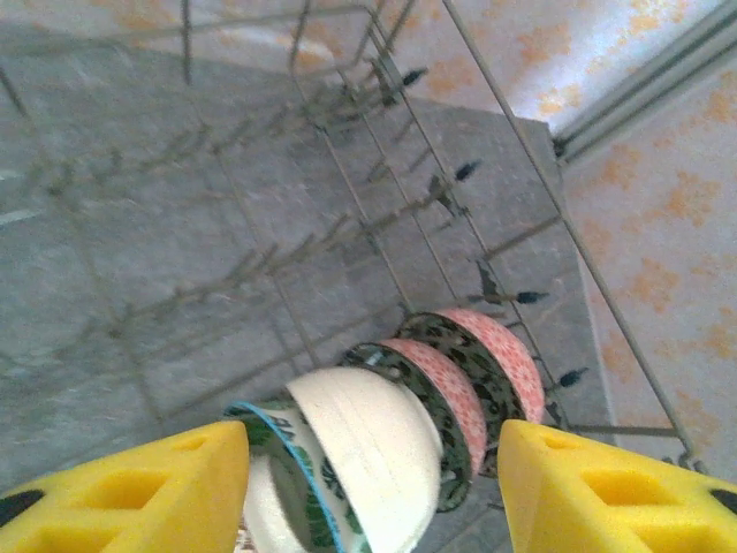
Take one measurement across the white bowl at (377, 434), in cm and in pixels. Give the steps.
Physical span ≈ 9.3 cm
Edges: (340, 368), (424, 529)
Span in pixels = √((424 − 340)² + (529 − 368)²) = 182 px
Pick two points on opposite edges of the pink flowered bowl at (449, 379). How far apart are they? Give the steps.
Physical span ≈ 7.7 cm
Edges: (409, 340), (485, 447)
Span in pixels = √((485 − 409)² + (447 − 340)²) = 131 px
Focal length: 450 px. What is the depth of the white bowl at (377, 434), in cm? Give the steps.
Depth = focal length × physical span ÷ span in pixels = 450 × 9.3 ÷ 182 = 23.0 cm
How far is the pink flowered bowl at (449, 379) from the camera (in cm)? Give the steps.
Depth = focal length × physical span ÷ span in pixels = 450 × 7.7 ÷ 131 = 26.5 cm
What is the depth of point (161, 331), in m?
0.327
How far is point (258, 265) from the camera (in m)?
0.364
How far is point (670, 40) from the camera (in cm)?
43.2
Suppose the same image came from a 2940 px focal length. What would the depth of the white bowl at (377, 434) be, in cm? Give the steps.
Depth = focal length × physical span ÷ span in pixels = 2940 × 9.3 ÷ 182 = 150.2 cm
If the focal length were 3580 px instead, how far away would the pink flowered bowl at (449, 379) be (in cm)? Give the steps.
Depth = focal length × physical span ÷ span in pixels = 3580 × 7.7 ÷ 131 = 210.4 cm
